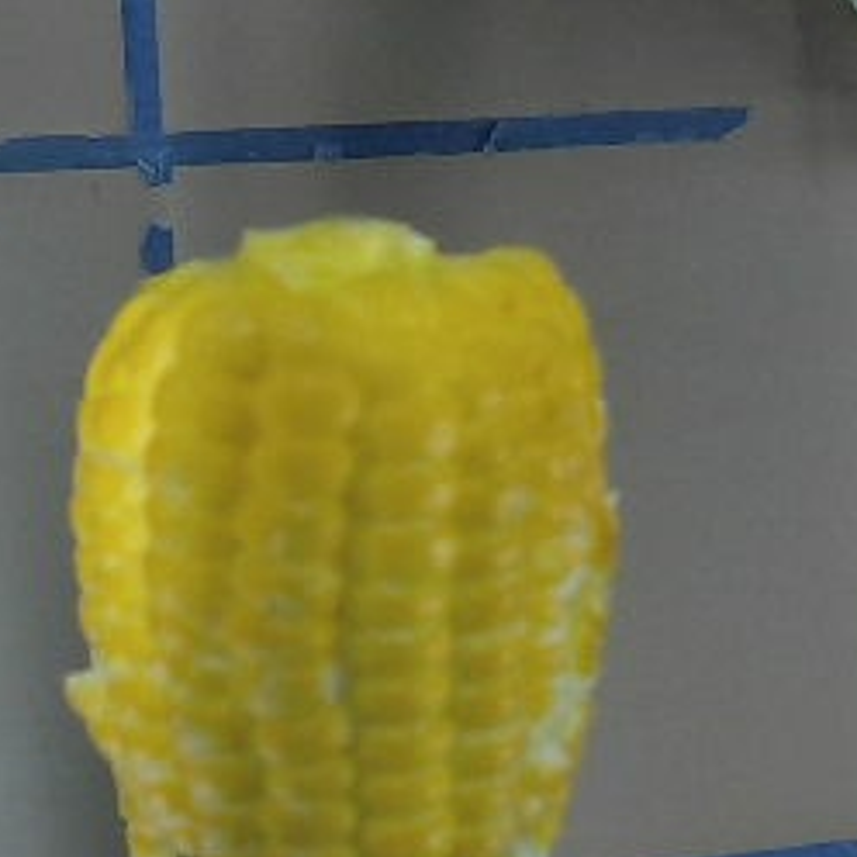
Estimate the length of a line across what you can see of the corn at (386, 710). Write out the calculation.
Physical size ≈ 4.8 cm
Endpoints: (73, 705), (588, 714)
Size in the image = √((588 - 73)² + (714 - 705)²) = 515 px
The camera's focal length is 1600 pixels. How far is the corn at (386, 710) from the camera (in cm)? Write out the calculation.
Distance from the camera = focal length × physical size / size in the image = 1600 × 4.8 / 515 = 14.9 cm
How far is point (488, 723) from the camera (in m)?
0.14
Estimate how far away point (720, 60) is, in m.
0.49
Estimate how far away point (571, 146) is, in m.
0.48
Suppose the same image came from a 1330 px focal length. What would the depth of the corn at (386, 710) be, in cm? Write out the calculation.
Distance from the camera = focal length × physical size / size in the image = 1330 × 4.8 / 515 = 12.4 cm
